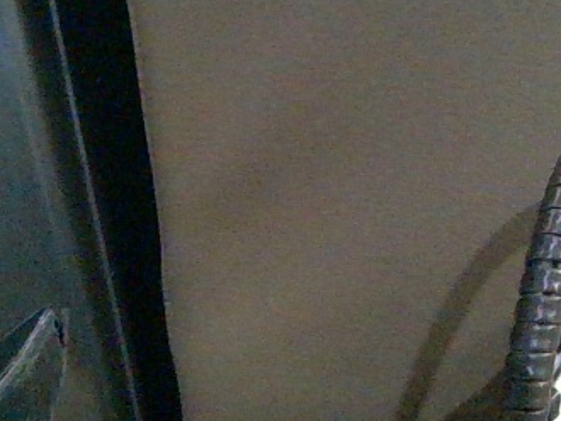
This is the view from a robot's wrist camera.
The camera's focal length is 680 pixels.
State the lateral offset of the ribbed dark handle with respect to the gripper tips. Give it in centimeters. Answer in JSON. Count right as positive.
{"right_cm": 5.0}

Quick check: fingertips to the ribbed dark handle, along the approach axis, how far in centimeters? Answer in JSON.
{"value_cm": 3.0}

